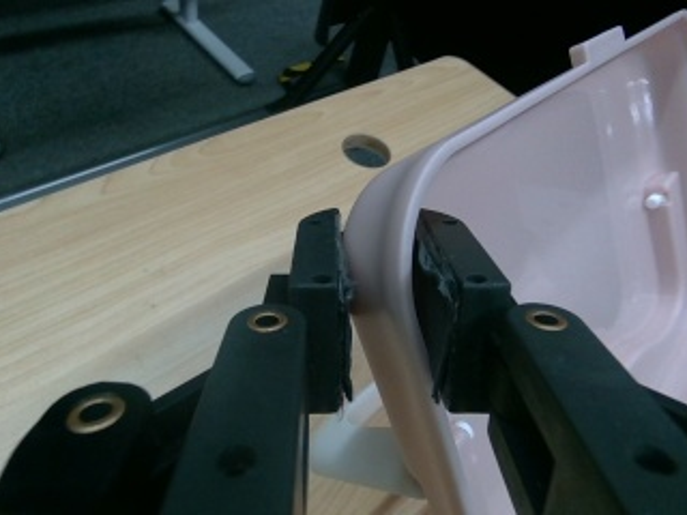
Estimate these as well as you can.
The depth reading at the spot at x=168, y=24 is 1.64 m.
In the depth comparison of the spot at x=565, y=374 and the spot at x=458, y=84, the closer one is the spot at x=565, y=374.
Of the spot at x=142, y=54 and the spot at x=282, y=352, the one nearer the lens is the spot at x=282, y=352.
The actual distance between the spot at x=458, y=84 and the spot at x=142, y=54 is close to 1.31 m.
